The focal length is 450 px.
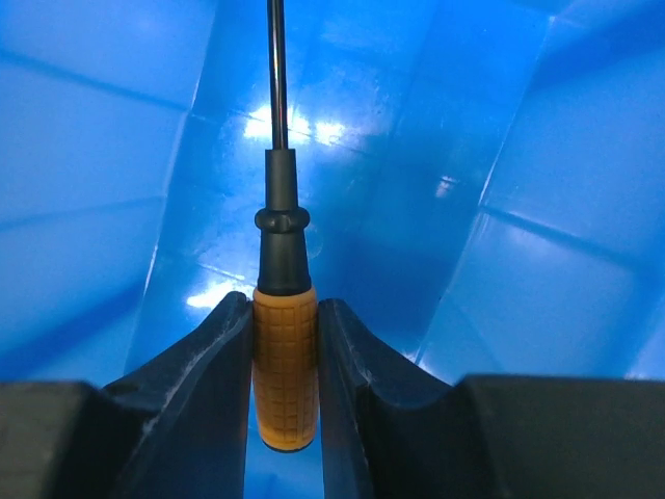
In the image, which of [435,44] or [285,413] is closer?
[285,413]

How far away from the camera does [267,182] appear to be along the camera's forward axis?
0.401 ft

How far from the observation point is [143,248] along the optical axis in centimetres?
19.0

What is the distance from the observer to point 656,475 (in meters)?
0.031

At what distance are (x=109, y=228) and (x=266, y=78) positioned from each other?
87 mm

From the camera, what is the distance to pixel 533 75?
0.175 meters

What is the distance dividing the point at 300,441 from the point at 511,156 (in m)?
0.131

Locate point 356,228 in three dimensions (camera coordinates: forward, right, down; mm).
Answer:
(189, 10, -9)

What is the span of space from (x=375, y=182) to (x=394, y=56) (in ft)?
0.159

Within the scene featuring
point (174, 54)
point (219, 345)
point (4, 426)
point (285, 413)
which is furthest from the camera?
point (174, 54)

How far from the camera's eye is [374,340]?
0.100 m

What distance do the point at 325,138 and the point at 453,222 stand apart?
6.2cm

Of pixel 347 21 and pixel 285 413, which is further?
pixel 347 21

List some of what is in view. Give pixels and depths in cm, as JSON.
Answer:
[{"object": "screwdriver", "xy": [282, 244], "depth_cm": 12.2}]

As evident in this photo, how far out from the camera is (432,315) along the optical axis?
0.195 metres

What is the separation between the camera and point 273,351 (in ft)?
0.411

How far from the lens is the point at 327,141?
0.602ft

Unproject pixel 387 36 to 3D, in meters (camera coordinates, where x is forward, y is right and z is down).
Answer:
(0.175, 0.021, -0.082)
